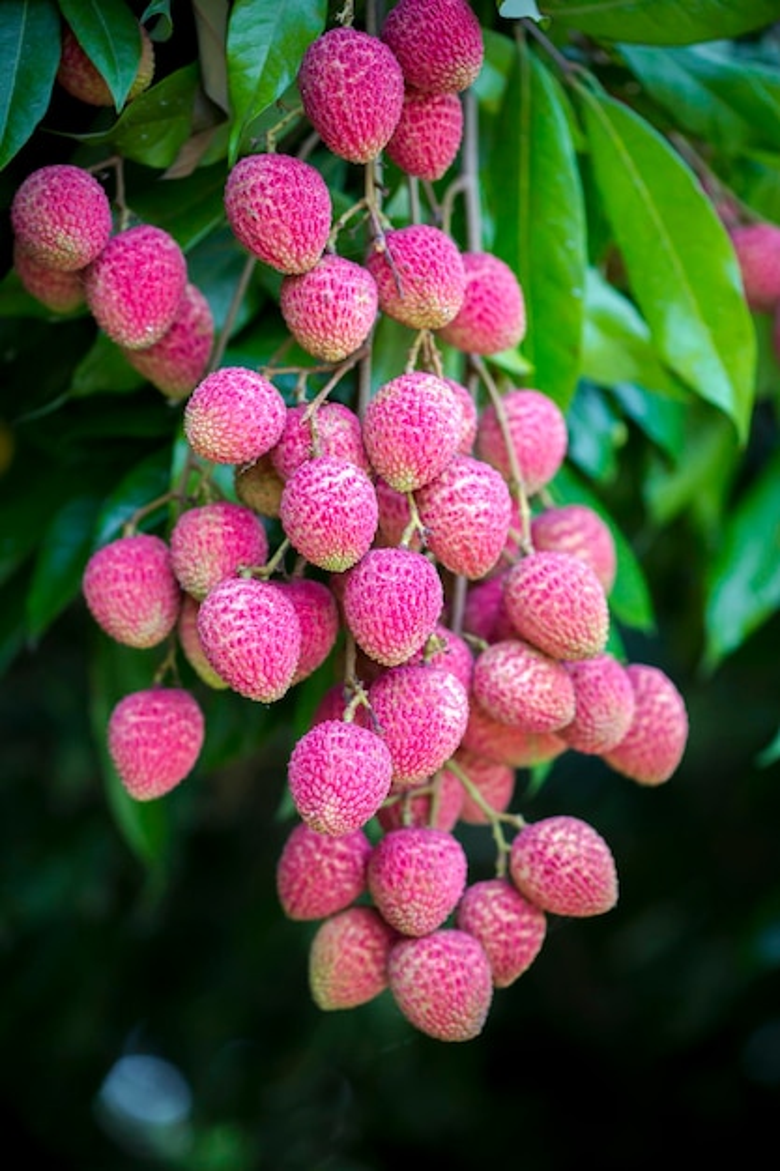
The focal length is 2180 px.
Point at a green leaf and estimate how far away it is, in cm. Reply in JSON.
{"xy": [541, 219], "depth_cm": 69.8}
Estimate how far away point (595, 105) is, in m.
0.720
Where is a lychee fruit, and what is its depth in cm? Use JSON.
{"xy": [352, 92], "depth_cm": 55.9}
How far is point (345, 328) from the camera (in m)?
0.569
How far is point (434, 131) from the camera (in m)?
0.595
